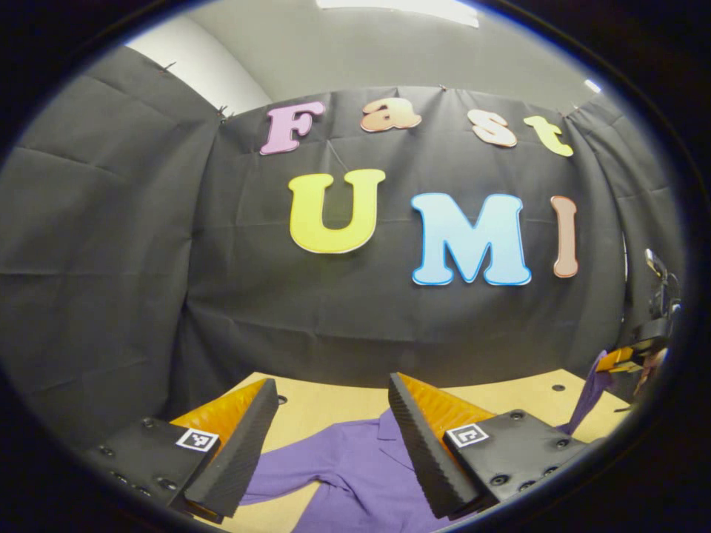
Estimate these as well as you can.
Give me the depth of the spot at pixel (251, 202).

90 cm

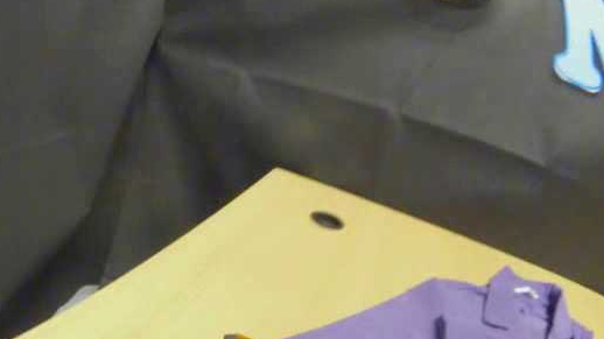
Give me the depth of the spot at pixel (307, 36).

79 cm

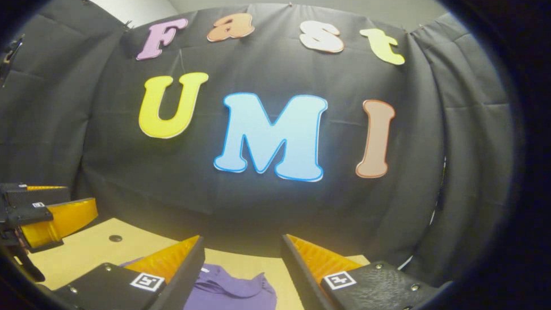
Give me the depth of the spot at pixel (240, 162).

56 cm

